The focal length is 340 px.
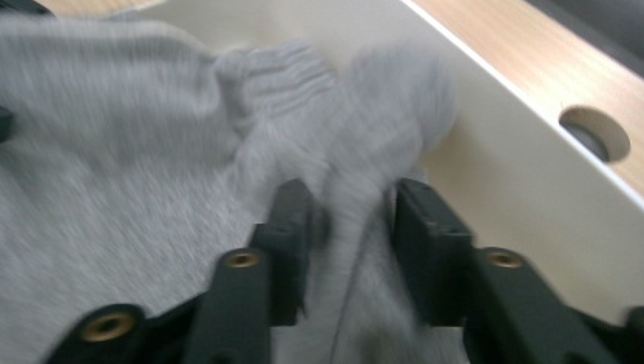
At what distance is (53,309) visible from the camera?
11.7 centimetres

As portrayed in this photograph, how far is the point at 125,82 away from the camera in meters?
0.14

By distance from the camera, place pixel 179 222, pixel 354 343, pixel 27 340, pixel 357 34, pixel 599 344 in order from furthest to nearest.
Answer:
pixel 357 34 → pixel 179 222 → pixel 27 340 → pixel 354 343 → pixel 599 344

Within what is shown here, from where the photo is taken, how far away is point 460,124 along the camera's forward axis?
5.64 inches

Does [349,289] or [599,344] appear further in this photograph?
[349,289]

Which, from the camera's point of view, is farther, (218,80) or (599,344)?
(218,80)

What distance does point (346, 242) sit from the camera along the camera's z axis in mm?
93

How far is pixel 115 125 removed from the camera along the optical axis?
0.14 meters

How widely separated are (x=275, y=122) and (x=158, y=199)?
64 millimetres

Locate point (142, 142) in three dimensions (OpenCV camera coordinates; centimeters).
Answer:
(-7.9, -1.7, 14.7)

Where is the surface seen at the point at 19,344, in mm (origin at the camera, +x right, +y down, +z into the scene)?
(-99, 53, 108)

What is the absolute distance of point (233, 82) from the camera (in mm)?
174

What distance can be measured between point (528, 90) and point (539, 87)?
10mm

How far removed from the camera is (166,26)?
14.5cm

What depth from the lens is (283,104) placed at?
6.93 inches

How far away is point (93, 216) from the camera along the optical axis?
0.14 m

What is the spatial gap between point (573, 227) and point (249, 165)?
0.13 meters

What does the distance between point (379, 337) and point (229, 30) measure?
21.0 cm

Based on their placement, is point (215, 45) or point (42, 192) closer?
point (42, 192)

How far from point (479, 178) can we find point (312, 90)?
9.5cm

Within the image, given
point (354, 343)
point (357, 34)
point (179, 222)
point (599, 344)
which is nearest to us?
point (599, 344)

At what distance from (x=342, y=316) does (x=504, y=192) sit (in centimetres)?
9.2

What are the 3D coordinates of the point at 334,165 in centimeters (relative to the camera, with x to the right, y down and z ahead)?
(0.4, -0.5, 10.8)
